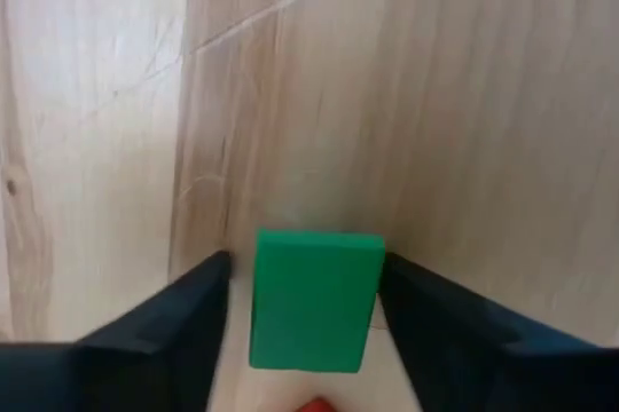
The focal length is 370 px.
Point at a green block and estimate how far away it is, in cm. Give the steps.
Position in the image: (318, 268)
Endpoints: (254, 298), (373, 305)
Apparent size = √((373 - 254)² + (305 - 298)²) = 119 px
Actual size ≈ 2.9 cm
Distance from the camera = focal length · actual size / apparent size = 370 · 2.9 / 119 = 9.0 cm
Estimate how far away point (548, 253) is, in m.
0.100
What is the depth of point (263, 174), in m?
0.094
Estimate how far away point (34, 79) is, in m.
0.087
